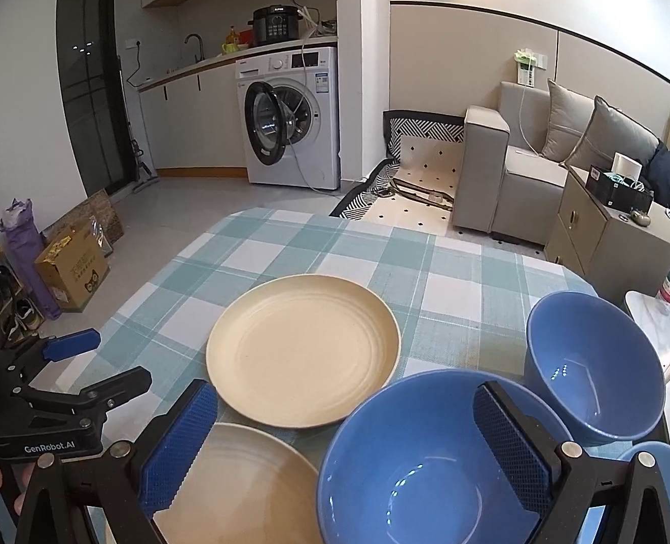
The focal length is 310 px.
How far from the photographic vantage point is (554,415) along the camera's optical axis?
0.153 metres

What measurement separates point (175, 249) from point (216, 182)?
2.849 ft

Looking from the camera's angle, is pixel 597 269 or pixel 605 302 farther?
pixel 597 269

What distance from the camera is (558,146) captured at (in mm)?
1228

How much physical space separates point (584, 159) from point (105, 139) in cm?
313.4

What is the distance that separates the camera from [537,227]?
1.144 metres

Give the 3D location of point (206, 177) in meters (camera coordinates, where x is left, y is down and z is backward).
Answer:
(0.999, -0.750, -2.191)

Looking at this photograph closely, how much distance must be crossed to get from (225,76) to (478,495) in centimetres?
216.5

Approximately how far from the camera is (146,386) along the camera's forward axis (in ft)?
0.554

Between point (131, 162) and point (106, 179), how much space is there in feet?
0.885

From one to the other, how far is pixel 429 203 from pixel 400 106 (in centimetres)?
75.1

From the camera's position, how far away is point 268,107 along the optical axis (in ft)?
4.917

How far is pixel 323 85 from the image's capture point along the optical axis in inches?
53.96

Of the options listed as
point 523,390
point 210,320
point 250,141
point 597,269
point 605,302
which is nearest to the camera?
point 523,390

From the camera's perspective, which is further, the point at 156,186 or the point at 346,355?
the point at 156,186

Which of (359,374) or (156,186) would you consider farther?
(156,186)

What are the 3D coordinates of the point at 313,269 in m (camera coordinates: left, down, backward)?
(0.029, -0.004, -0.432)

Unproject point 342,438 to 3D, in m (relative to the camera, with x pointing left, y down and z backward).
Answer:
(-0.004, 0.097, -0.162)

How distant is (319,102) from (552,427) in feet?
5.351

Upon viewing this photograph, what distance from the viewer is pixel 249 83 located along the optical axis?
1.470 m

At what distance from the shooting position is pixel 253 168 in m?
1.820

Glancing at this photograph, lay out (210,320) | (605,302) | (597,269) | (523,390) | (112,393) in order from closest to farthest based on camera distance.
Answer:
(112,393) < (523,390) < (605,302) < (210,320) < (597,269)

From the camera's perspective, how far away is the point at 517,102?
4.388ft
